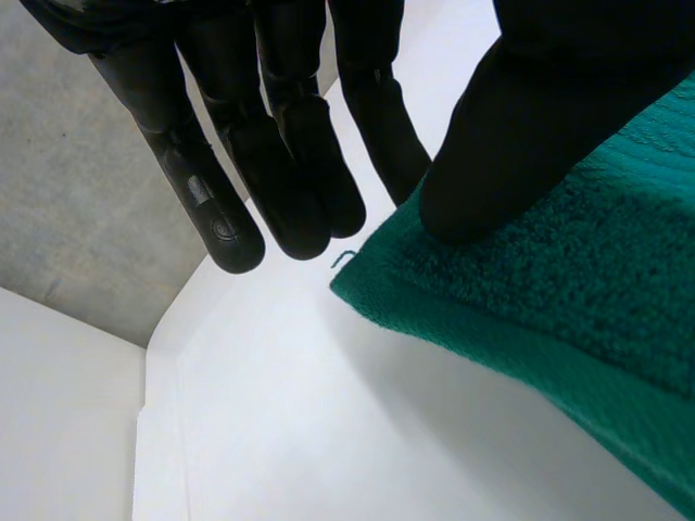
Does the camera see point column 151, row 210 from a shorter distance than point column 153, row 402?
No.

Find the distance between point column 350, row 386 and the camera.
Seen from the camera, point column 350, row 386 lies at a depth of 23.4 centimeters.

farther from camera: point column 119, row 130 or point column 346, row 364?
Out of point column 119, row 130 and point column 346, row 364, the one further from the camera is point column 119, row 130.

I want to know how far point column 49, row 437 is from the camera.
The distance from the camera to point column 49, row 437 is 37.1 centimeters.

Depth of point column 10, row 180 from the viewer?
The depth of point column 10, row 180 is 49.2 centimeters.

